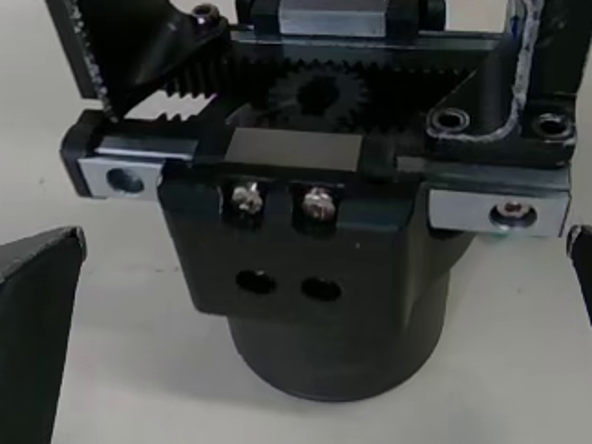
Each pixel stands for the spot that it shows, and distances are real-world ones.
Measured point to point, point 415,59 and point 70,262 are 0.07 m apart.
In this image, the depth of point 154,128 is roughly 0.12 m.
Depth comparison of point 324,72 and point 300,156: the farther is point 324,72.
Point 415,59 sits 0.12 m from the camera.
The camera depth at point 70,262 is 0.10 m.
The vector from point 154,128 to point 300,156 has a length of 0.03 m.
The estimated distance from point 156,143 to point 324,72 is 0.03 m.
